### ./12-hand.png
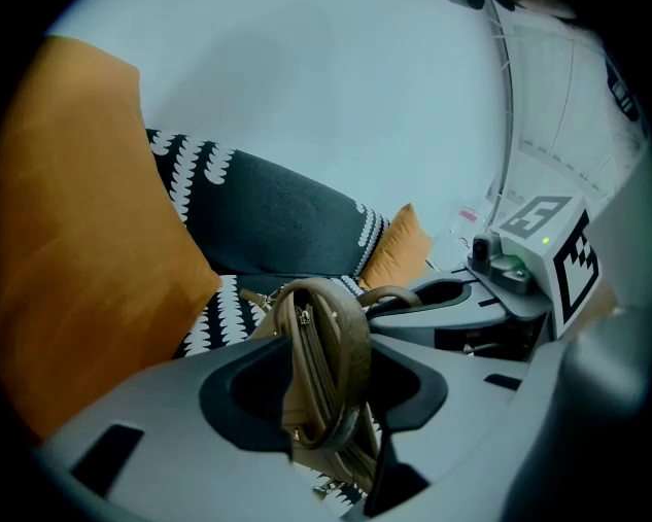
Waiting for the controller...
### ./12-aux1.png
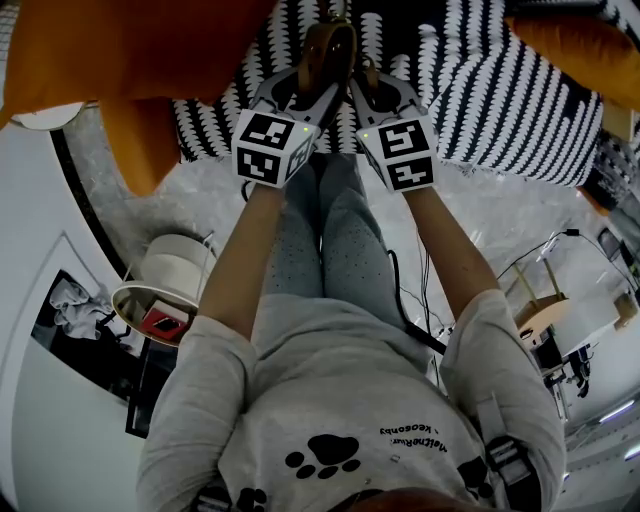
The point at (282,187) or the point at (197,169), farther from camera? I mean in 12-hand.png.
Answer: the point at (282,187)
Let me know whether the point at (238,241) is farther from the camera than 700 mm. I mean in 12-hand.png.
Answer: no
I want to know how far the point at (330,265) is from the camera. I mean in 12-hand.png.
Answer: 637 mm
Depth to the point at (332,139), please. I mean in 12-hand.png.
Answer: 449 mm
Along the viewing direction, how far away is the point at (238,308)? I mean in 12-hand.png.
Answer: 335 mm
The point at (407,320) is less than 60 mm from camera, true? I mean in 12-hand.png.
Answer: no
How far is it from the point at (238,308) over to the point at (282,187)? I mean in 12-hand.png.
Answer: 336 mm
